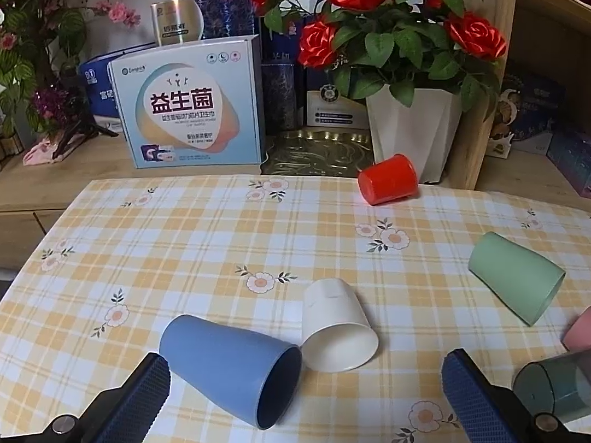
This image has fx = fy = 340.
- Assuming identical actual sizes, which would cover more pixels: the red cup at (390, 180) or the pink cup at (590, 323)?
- The pink cup.
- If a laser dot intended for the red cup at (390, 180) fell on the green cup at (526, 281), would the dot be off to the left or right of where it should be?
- Right.
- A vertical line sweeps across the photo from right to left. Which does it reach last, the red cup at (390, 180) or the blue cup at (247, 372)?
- The blue cup.
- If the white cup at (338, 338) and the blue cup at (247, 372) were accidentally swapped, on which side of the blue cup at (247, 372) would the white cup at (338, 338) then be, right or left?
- Left.
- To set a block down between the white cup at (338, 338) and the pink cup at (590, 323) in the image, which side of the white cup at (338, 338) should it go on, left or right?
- Right.
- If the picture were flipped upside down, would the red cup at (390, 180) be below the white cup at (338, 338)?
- Yes.
